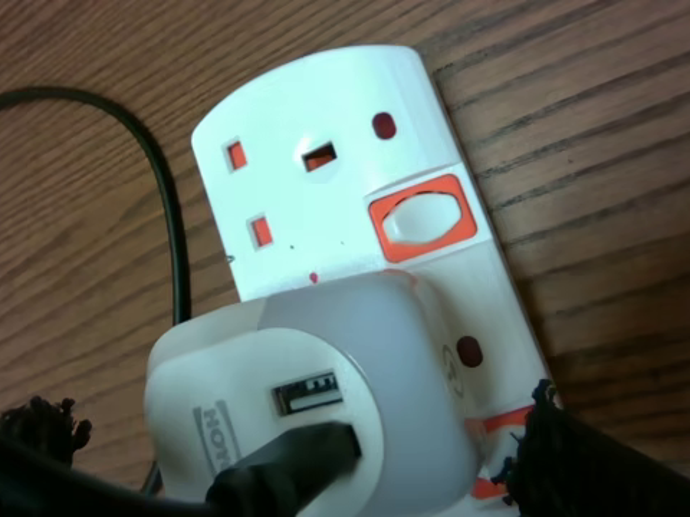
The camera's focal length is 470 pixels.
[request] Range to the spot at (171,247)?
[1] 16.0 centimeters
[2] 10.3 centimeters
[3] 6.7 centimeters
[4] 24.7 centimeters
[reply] 1
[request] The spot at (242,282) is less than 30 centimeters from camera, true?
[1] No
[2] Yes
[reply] 2
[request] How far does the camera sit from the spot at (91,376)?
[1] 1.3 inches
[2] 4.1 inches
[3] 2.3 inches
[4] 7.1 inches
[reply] 4
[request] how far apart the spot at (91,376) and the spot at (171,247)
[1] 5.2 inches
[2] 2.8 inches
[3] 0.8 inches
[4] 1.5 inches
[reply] 2
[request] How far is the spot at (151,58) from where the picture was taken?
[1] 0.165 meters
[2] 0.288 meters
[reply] 1
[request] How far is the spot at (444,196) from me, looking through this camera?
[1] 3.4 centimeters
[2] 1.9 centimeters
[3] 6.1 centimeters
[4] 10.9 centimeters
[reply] 4
